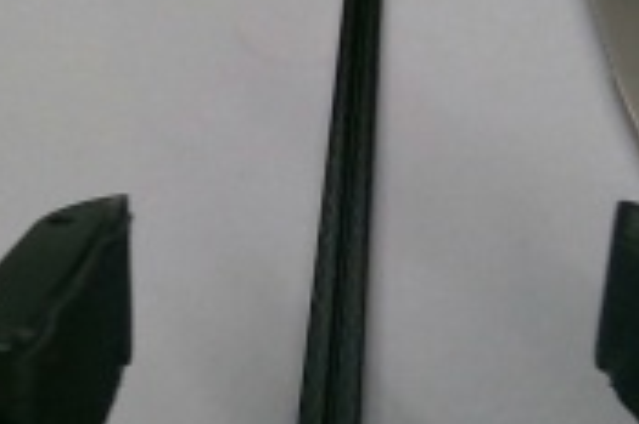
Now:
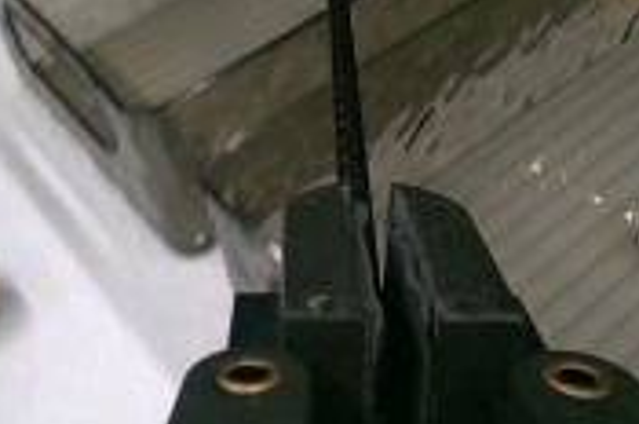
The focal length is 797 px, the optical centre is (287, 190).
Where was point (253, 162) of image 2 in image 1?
out of view
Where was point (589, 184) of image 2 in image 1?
out of view
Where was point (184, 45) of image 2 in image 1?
out of view
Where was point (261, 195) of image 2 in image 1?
out of view
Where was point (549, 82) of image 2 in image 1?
out of view
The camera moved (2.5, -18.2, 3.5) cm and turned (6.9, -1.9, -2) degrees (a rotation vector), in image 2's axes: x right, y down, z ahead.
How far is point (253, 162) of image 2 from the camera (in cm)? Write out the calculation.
In image 1: out of view, so can't triangulate
Estimated depth ≈ 23.9 cm
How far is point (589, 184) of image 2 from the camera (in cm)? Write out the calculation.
In image 1: out of view, so can't triangulate
Estimated depth ≈ 30.2 cm
